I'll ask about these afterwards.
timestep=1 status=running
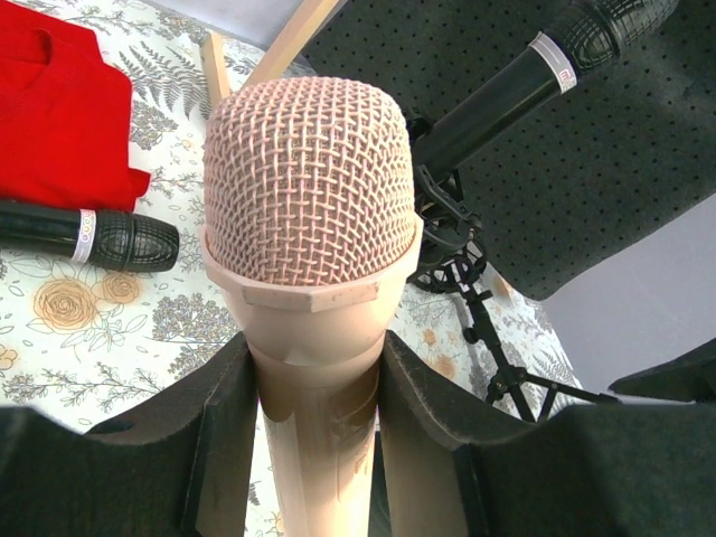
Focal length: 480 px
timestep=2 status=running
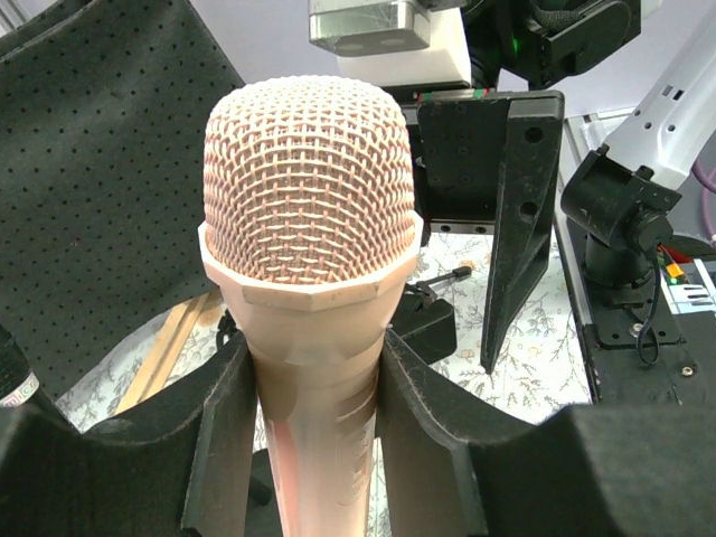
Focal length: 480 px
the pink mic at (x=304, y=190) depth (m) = 0.085
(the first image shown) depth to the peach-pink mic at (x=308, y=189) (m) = 0.086
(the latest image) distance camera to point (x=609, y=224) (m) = 0.446
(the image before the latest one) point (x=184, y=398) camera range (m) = 0.086
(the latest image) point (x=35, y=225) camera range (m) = 0.473
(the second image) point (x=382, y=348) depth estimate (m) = 0.118
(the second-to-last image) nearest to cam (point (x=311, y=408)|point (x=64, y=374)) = point (x=311, y=408)
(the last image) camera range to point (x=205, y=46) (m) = 0.474
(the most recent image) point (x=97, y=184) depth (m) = 0.478
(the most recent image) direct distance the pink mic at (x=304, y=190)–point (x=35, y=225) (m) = 0.506
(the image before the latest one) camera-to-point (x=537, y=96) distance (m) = 0.290
